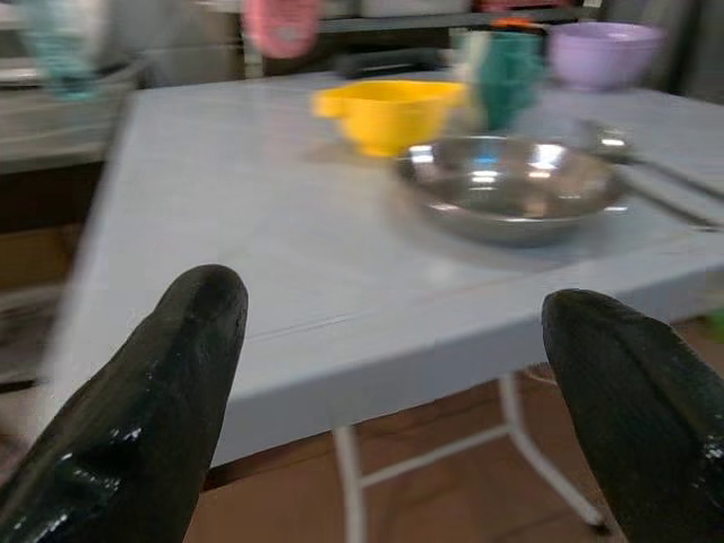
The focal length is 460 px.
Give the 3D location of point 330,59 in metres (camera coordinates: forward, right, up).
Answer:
(0.842, -0.066, 0.387)

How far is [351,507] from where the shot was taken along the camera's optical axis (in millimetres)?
737

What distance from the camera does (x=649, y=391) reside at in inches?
2.59

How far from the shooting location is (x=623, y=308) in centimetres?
8.6

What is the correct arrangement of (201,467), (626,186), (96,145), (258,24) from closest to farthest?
(201,467) → (626,186) → (96,145) → (258,24)

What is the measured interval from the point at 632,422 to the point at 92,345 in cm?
22.2

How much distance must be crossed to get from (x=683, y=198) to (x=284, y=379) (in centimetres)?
32.8

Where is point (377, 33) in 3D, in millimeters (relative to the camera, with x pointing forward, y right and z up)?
(853, 19, 440)

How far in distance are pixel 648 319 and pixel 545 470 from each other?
0.870 meters

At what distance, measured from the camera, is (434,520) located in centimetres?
82.5

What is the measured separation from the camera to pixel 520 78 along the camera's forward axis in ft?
1.464

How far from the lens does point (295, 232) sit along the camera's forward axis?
1.013 feet

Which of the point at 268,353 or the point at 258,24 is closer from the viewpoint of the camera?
the point at 268,353

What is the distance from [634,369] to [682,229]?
0.955 ft

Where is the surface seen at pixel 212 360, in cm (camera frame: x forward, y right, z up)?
(7.9, -2.6, -1.5)

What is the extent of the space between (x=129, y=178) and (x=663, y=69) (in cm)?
97.5

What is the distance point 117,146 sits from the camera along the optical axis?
490 mm

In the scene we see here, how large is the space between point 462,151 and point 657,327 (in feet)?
1.040

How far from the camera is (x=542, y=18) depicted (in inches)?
36.35

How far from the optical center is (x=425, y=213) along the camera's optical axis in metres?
0.326

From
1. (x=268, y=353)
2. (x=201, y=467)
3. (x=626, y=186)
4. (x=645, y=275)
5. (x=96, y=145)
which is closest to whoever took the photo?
(x=201, y=467)

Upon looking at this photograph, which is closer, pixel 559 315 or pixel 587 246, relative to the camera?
pixel 559 315

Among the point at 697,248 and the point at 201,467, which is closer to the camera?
the point at 201,467
